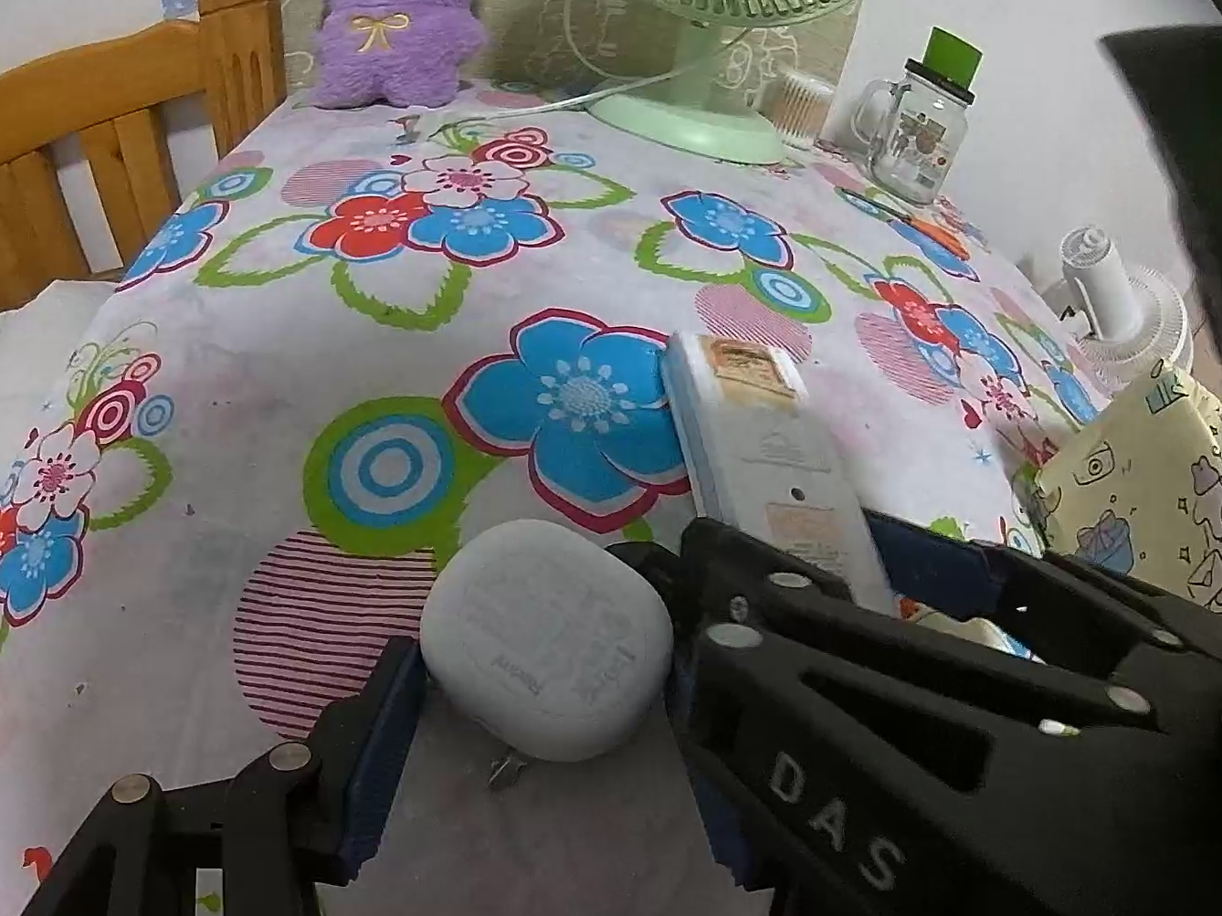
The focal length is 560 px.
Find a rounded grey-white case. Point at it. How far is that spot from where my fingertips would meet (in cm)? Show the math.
Where the fingertips would meet: pixel (539, 652), depth ≈ 13.1 cm
Rounded grey-white case: pixel (547, 640), depth ≈ 10.5 cm
Forward = object depth − fingertip depth = 10.5 − 13.1 = -2.6 cm
Right of the fingertips ≈ 0.2 cm
Down from the fingertips ≈ -0.9 cm
Total distance = √(forward² + right² + down²) = √((-2.6)² + 0.2² + (-0.9)²) = 2.8 cm
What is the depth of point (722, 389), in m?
0.155
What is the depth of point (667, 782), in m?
0.117
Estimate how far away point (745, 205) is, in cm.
29.5
